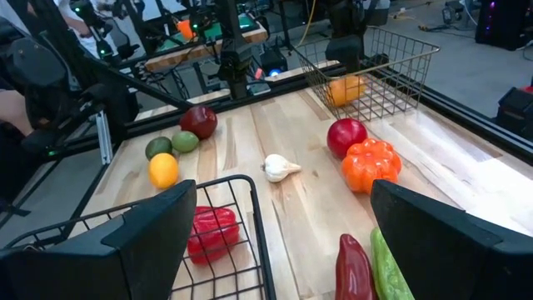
Measured against the claw, the red chili @ (352, 251) lies right.
For pointing at the red chili @ (352, 251), the required shift in the wrist image is down.
Straight-line range from the fingertips to the garlic @ (276, 167): 33.5 cm.
Projected onto the approach axis, the distance from the fingertips to the red chili @ (352, 251) comes to 13.7 cm.
